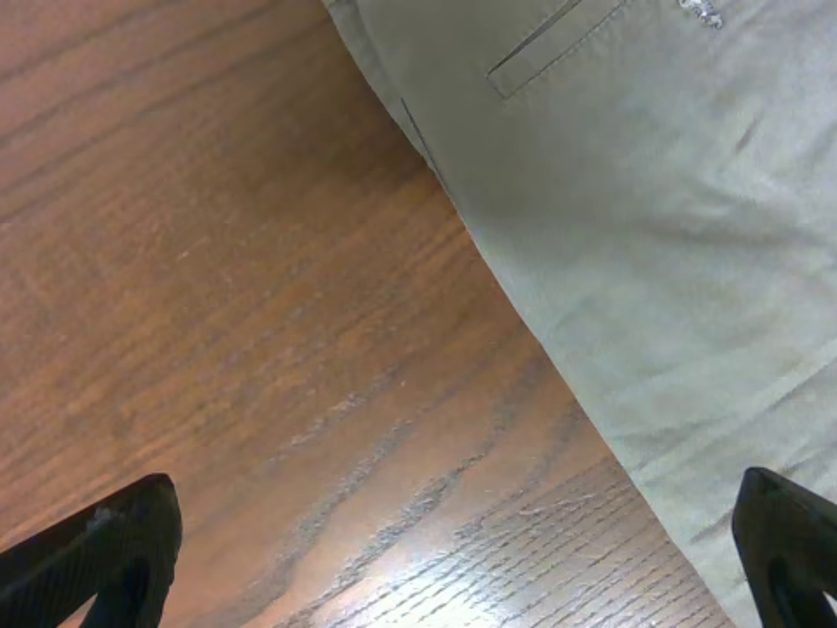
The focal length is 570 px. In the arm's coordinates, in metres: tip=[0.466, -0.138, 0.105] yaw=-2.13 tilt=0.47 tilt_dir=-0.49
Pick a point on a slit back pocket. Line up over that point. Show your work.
Slit back pocket: pixel (564, 32)
Going straight down, the gripper lands at: (463, 421)
Error right in the image ≈ 0.034 m
Error up in the image ≈ 0.132 m
Image right, in the arm's axes = (cos(yaw), sin(yaw)) = (cos(-2.13), sin(-2.13)) = (-0.531, -0.848)
Image up, in the arm's axes = (-sin(yaw), cos(yaw)) = (0.848, -0.531)
Move = error right × image right + error up × image up = 0.034 × (-0.531, -0.848) + 0.132 × (0.848, -0.531) = (0.094, -0.099) m
New position = tip + move = (0.466, -0.138) + (0.094, -0.099) = (0.560, -0.237) m
Distance to move = √(0.094² + (-0.099)²) = 0.137 m
Lined up before moving (within 0.02 m)? 0.137 ≥ 0.02, so no
